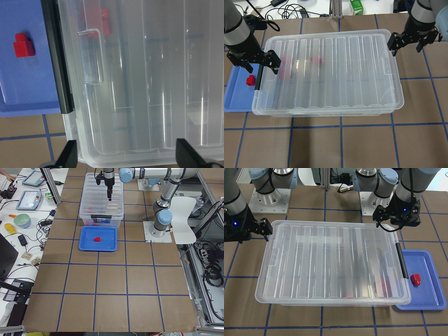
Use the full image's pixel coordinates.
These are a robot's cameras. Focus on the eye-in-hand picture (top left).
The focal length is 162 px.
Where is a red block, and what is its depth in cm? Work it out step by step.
Location: (23, 45)
Edge pixels: (20, 32), (25, 56)
Span in pixels = sqrt((25 - 20)^2 + (56 - 32)^2) = 25 px
Actual span ≈ 5.9 cm
Depth = focal length * actual span / span in pixels = 162 * 5.9 / 25 = 38.2 cm
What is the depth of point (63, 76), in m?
0.254
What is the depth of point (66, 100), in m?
0.264
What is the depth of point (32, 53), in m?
0.412
